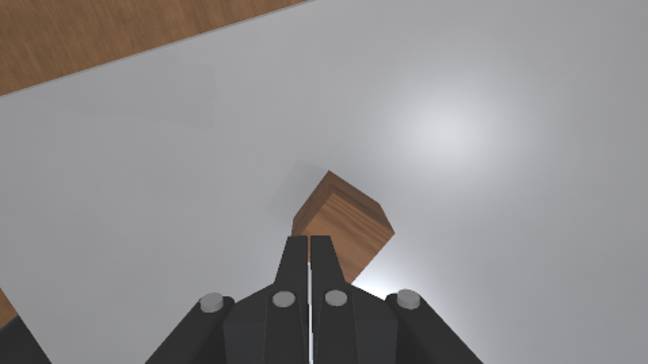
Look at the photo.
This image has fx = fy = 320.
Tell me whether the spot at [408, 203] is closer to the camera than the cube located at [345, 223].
No.
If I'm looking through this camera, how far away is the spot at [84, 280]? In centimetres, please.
29.5 cm.
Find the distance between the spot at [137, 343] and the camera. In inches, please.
12.7 in.
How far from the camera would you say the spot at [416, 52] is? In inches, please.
9.5 in.
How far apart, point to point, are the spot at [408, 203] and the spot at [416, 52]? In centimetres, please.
12.4 cm.
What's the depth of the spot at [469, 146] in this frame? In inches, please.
10.5 in.
